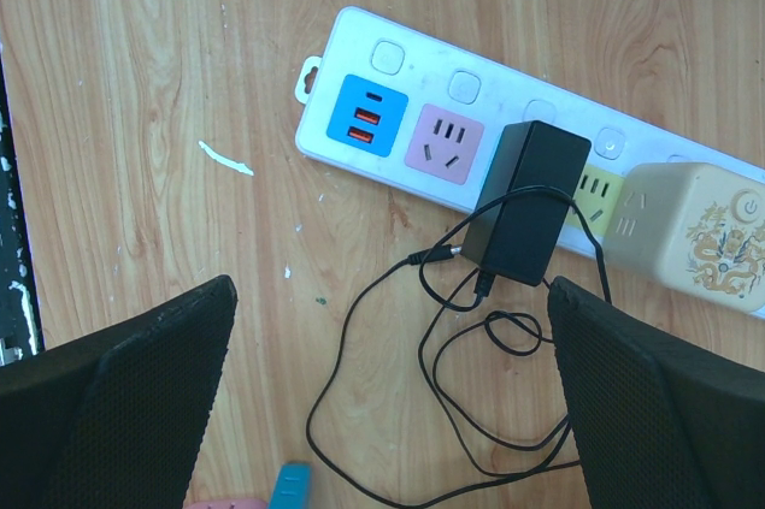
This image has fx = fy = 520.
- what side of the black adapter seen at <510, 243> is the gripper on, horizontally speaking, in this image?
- left
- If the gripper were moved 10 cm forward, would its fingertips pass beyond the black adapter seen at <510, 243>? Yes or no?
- yes
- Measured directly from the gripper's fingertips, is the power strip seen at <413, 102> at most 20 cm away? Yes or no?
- yes
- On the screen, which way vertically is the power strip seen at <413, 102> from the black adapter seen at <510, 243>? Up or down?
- up
